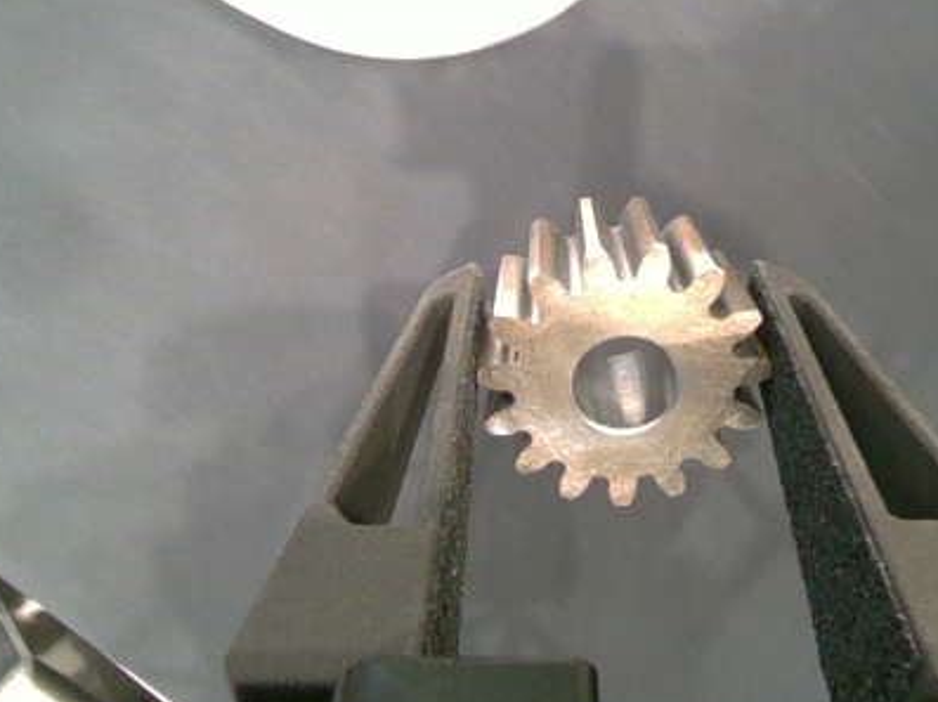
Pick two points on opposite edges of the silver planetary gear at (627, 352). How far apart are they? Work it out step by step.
Real size ~ 3.8 cm
Edges: (490, 326), (762, 378)
Size in pixels = sqrt((762 - 490)**2 + (378 - 326)**2) = 277 px
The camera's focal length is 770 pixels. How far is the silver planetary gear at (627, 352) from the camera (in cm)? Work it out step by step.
Depth = focal length * real size / size in pixels = 770 * 3.8 / 277 = 10.6 cm
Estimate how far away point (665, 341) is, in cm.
10.4
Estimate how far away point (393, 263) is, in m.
0.208
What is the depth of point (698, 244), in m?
0.105
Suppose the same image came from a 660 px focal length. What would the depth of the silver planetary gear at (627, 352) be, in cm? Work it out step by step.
Depth = focal length * real size / size in pixels = 660 * 3.8 / 277 = 9.1 cm
